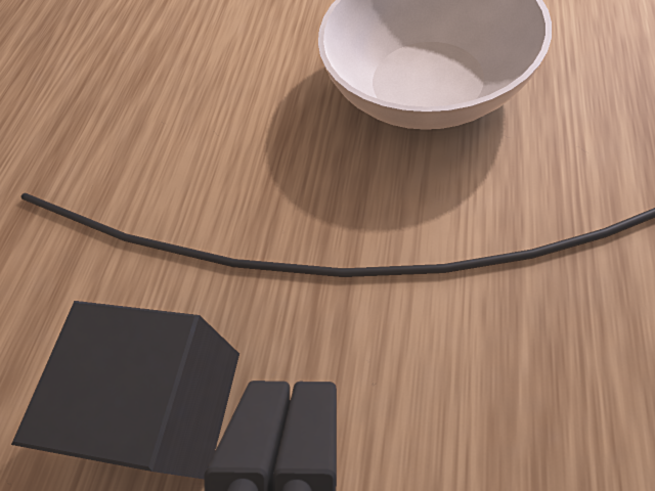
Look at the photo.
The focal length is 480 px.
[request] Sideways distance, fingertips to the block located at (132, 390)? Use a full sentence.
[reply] The off-center distance of the block located at (132, 390) from the gripper centerline is 5.9 cm left.
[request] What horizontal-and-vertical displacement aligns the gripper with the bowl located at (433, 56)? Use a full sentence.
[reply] The gripper is lined up with the bowl located at (433, 56) once it moves 6.9 cm right and 14.3 cm up.
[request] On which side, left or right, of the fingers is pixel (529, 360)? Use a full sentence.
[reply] To bring the tool in line with pixel (529, 360), nudge it right.
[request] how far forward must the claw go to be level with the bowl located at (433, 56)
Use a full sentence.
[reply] Looking down the gripper's axis, the fingertips are behind the bowl located at (433, 56) by 19.3 cm.
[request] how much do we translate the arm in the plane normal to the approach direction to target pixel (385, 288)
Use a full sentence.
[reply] Aiming the tool tip at pixel (385, 288) without moving forward requires 3.4 cm right and 1.3 cm up.
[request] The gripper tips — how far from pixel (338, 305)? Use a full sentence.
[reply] The Euclidean distance from the gripper fingertips to pixel (338, 305) is 11.4 cm.
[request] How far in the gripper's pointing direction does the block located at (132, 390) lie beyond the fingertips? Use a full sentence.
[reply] Only counting the approach direction, the block located at (132, 390) is forward of the fingertip plane by 4.9 cm.
